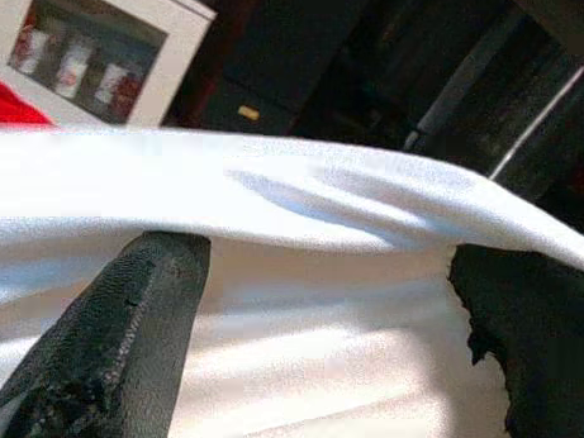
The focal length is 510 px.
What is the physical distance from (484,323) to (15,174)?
0.294 feet

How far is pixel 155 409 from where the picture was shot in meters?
0.074

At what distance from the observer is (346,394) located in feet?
0.335

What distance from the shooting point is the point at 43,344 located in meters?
0.066

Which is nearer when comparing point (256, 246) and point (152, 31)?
point (256, 246)

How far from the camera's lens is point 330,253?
0.336ft

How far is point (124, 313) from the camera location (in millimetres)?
68

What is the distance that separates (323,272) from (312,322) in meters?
0.011

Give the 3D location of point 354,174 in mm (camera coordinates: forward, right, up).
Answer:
(93, 11, 8)

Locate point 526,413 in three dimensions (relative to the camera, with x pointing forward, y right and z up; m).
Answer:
(0.078, 0.035, -0.029)

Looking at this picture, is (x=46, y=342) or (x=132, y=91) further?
(x=132, y=91)

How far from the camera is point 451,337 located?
10.0cm

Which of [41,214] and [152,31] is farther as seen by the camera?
[152,31]

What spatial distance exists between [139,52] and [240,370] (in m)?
1.084

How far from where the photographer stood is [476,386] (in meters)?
0.093

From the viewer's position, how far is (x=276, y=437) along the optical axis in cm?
9.9

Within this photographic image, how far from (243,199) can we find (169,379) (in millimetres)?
35

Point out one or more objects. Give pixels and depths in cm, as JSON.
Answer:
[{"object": "shirt", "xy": [317, 210], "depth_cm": 9.7}]
